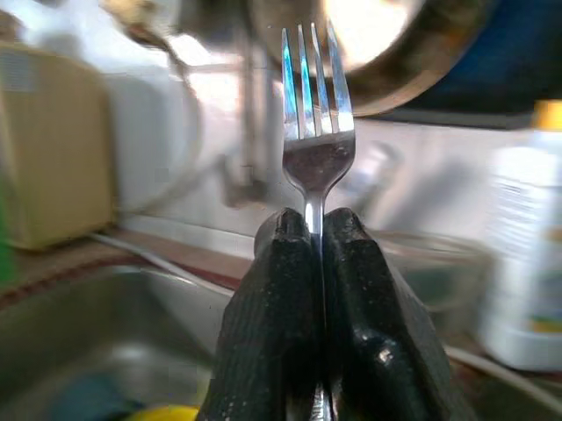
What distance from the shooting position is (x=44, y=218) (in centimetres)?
50.1

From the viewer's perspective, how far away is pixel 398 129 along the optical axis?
408 mm

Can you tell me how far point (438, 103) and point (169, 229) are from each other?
0.451 m

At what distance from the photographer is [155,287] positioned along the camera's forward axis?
1.677 ft

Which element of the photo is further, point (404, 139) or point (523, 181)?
point (404, 139)

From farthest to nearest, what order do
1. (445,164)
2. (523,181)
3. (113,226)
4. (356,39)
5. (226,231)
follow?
(113,226), (226,231), (445,164), (356,39), (523,181)

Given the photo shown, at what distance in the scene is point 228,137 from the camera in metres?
0.508

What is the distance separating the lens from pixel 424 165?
403 millimetres

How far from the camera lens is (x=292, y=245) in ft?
0.237

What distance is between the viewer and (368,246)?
7.3cm

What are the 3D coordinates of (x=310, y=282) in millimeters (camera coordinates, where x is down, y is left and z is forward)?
(15, -5, 66)

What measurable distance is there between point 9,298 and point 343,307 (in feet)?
1.627

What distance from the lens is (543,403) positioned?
297 mm

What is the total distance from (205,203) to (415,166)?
315 millimetres

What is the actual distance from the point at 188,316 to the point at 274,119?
0.974ft

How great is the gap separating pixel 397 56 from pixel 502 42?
0.088 meters

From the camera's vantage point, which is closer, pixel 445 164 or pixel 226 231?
pixel 445 164

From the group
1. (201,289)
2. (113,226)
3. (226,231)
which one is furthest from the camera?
(113,226)

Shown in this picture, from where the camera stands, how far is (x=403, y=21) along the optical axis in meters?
0.300

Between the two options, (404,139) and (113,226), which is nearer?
(404,139)

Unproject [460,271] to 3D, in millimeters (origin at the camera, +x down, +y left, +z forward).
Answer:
(60, -162, 317)

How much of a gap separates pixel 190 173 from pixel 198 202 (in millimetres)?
47

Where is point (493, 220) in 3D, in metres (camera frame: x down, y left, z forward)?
(0.015, -0.201, 0.333)
